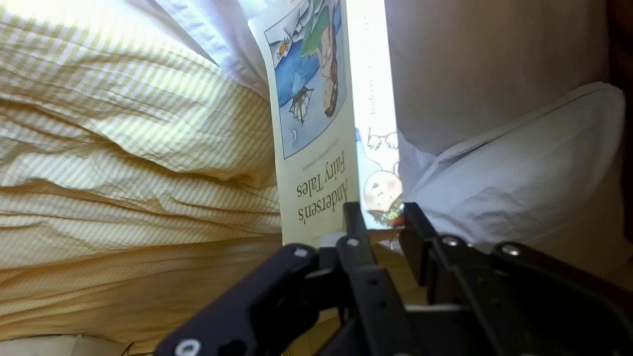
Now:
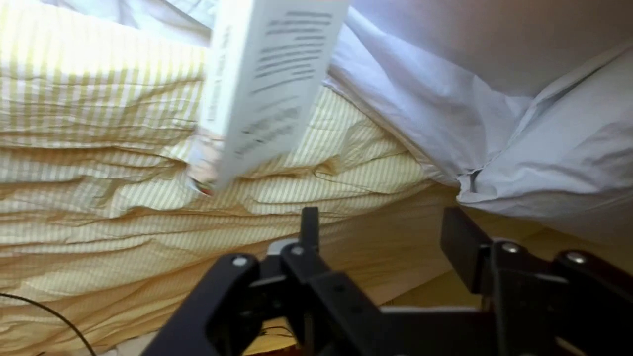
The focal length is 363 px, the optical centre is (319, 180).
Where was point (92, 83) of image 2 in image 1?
[35, 31]
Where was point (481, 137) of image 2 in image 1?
hidden
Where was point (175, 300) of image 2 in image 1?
[49, 302]
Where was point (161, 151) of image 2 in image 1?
[85, 123]
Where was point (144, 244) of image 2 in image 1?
[31, 226]
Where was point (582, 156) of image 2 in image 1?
[466, 211]
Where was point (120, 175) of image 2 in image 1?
[29, 139]
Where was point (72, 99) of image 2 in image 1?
[7, 42]
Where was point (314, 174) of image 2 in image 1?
[237, 183]
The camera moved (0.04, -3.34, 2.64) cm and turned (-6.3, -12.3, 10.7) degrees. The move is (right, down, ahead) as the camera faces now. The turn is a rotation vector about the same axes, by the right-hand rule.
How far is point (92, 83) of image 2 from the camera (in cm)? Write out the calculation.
Match in image 1: (35, 31)
Lens distortion: small
Without the rotation = (35, 31) rotated by (6.3, 12.3, -10.7) degrees = (113, 51)
Parallax in y = 51 - 83 = -32 px
Pixels from centre = 51 - 180 = -129 px
Depth = (focal length · move down - pixels from centre · move ahead) / parallax = (363 · (-3.34) - (-129) · 2.64) / (-32) = (-1212.42 - (-340.56)) / (-32) = -871.86 / (-32) = 27.2 cm
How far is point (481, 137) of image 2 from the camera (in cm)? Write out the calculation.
Match in image 1: hidden, so can't triangulate
Estimated depth ≈ 49.3 cm
